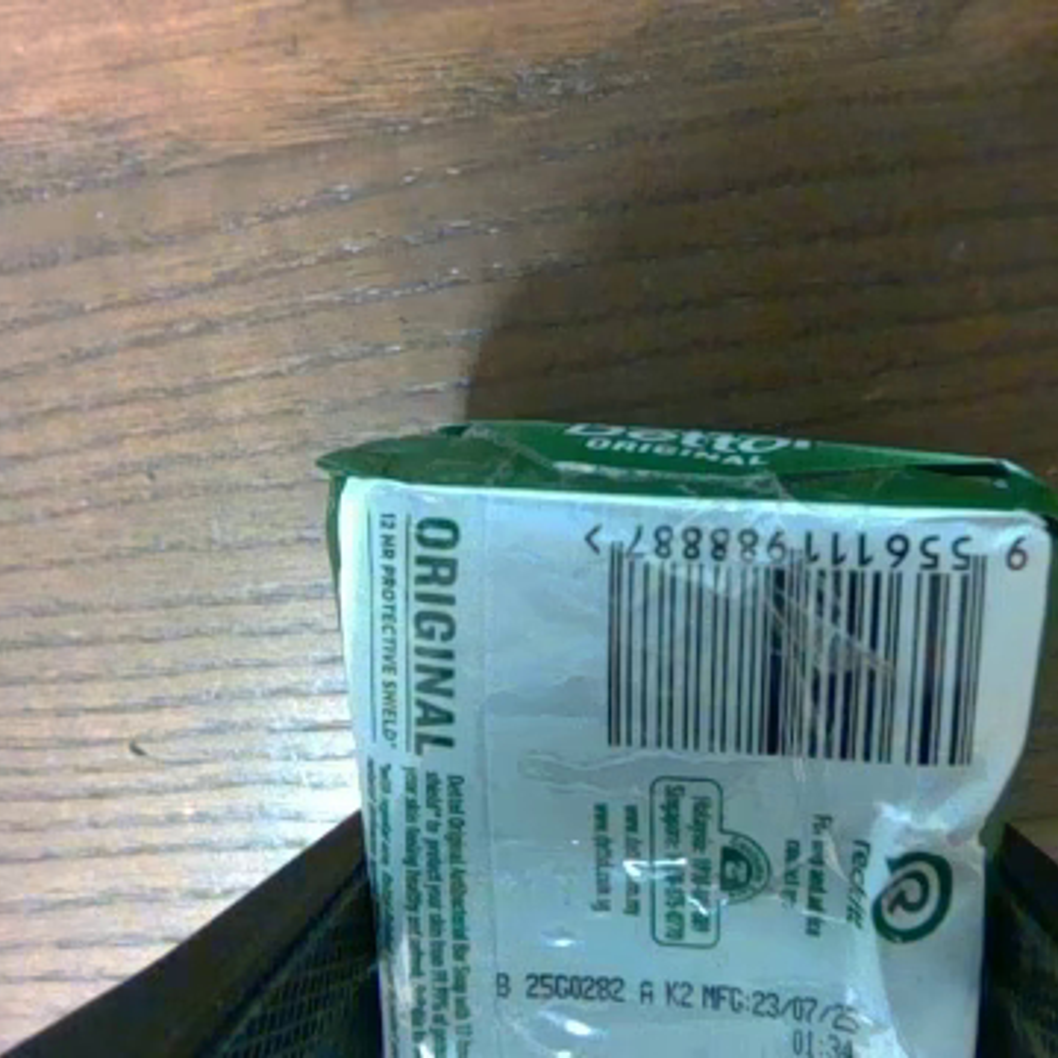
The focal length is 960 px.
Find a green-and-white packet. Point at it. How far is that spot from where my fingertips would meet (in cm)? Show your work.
Where the fingertips would meet: pixel (671, 875), depth: about 9.5 cm
Green-and-white packet: pixel (697, 692), depth: about 6.6 cm
Ahead = object depth - fingertip depth = 6.6 - 9.5 = -2.9 cm
Right of the fingertips: about 0.2 cm
Down from the fingertips: about -2.3 cm
Distance = sqrt(ahead^2 + right^2 + down^2) = sqrt((-2.9)^2 + 0.2^2 + (-2.3)^2) = 3.7 cm
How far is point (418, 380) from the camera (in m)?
0.10
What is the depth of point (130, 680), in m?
0.11
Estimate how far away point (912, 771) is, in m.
0.07
